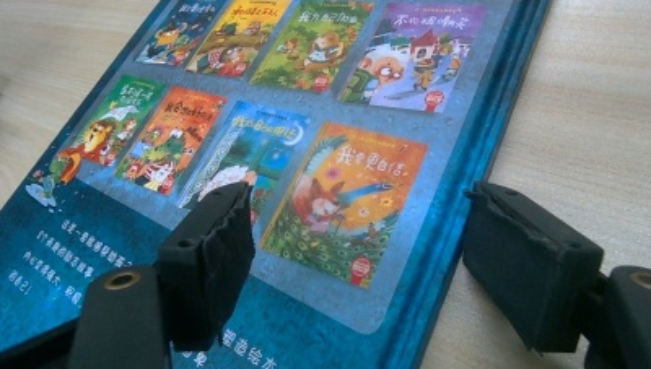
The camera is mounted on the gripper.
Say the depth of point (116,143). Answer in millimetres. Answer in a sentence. Along the camera's viewing axis, point (116,143) is 187 millimetres out.
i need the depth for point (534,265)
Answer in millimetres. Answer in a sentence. The estimated depth of point (534,265) from the camera is 67 millimetres.
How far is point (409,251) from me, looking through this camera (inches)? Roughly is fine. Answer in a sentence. The distance between the lens and point (409,251) is 4 inches.
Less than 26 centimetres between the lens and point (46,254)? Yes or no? Yes
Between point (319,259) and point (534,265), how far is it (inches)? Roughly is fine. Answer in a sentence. The segment joining point (534,265) and point (319,259) has a length of 2 inches.
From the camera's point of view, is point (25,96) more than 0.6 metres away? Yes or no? No
